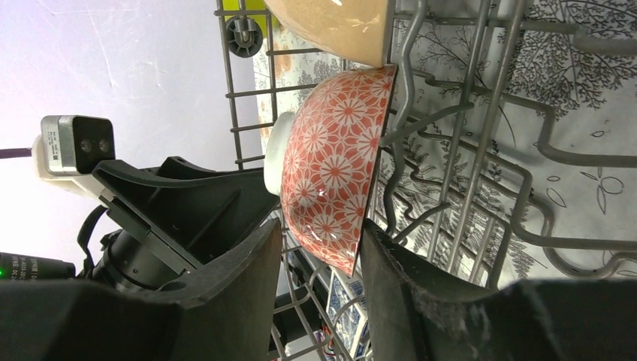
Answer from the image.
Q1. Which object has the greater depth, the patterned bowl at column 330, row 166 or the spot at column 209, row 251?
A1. the spot at column 209, row 251

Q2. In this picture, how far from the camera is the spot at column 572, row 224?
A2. approximately 13.2 cm

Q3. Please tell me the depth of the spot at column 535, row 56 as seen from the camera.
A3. approximately 13.1 cm

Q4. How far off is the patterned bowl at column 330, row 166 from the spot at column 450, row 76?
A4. approximately 9.2 cm

